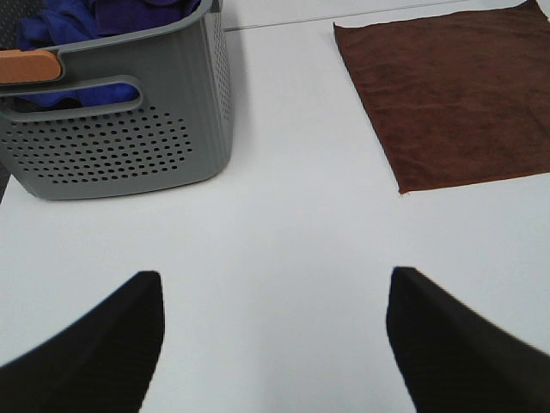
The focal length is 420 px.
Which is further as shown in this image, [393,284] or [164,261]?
[164,261]

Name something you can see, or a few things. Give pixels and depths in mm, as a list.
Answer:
- wood-coloured handle (26, 65): 325 mm

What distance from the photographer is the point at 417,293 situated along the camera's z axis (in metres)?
0.100

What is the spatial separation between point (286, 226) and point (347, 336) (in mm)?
126

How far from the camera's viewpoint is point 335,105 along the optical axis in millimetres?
560

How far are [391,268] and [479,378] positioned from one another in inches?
13.29

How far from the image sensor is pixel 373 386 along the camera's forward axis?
1.099 feet

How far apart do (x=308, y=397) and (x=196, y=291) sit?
0.449 ft

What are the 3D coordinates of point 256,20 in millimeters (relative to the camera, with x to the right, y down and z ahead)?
(-28, -281, 717)

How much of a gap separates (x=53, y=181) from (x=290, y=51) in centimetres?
38.3

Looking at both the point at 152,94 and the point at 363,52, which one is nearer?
the point at 152,94

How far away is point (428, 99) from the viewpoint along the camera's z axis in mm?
543

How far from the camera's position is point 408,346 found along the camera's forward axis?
0.348 ft

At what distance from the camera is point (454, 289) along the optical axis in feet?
1.254

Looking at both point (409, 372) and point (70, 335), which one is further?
point (409, 372)

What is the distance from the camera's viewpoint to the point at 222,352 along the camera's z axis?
360 mm

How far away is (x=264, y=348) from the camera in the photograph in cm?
36.0

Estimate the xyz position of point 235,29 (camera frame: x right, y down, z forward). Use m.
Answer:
(-0.063, -0.260, 0.703)
